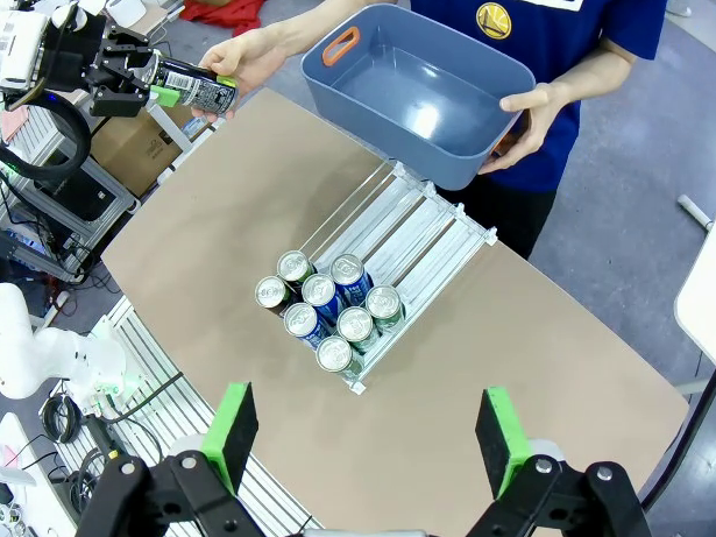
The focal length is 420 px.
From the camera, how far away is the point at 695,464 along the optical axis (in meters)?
1.156

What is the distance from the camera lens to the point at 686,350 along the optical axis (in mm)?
1411

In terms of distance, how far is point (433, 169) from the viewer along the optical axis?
52.4 cm

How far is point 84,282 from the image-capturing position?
6.303 feet

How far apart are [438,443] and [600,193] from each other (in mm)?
1549

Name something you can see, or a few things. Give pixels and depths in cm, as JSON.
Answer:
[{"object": "dispenser", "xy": [425, 238], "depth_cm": 77.2}]

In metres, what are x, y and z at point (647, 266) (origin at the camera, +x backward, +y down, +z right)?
(-1.541, -0.018, 1.278)

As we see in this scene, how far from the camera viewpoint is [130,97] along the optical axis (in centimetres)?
37.2

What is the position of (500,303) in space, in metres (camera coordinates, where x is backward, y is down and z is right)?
(-0.717, 0.061, 0.253)

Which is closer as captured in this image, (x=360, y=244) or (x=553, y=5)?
(x=553, y=5)

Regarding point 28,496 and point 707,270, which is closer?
point 707,270

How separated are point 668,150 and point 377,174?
5.963 ft

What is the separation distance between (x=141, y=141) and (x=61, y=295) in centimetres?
97.5

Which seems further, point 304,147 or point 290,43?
point 304,147

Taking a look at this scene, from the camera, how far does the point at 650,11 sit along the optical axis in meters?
0.420

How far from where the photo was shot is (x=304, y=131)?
0.911m

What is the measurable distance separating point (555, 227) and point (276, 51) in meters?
1.496

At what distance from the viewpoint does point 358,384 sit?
2.287 feet
